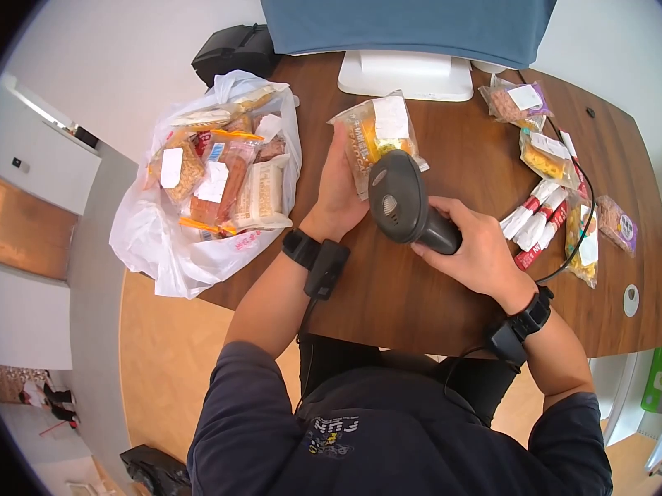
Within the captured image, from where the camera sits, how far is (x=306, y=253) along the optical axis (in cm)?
30.7

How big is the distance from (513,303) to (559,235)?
0.167 m

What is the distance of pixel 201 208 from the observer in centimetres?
33.8

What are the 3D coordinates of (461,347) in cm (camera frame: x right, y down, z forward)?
(17.2, 13.4, 29.1)

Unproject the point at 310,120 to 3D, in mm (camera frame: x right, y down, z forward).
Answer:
(-41, -232, 423)

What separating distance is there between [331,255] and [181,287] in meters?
0.226

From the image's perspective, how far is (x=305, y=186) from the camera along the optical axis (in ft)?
1.292

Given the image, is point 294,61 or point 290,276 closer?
point 290,276

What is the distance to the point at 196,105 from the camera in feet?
1.387

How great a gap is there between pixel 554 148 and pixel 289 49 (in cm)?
45.3

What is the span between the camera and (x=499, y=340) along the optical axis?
22.1 cm

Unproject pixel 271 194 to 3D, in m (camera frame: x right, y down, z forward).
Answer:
(-0.085, -0.076, 0.354)

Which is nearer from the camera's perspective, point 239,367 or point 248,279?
point 239,367

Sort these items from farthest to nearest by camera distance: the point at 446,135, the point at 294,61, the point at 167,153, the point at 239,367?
1. the point at 294,61
2. the point at 446,135
3. the point at 167,153
4. the point at 239,367

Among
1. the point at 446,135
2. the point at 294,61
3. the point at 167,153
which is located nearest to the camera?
the point at 167,153

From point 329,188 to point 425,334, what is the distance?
0.223 meters

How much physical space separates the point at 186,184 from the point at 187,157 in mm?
40

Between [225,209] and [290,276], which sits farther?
[225,209]

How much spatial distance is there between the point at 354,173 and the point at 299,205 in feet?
0.376

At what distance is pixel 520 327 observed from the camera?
221 millimetres

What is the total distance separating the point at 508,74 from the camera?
339 millimetres

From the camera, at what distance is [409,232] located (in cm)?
22.5

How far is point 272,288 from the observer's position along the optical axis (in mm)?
303
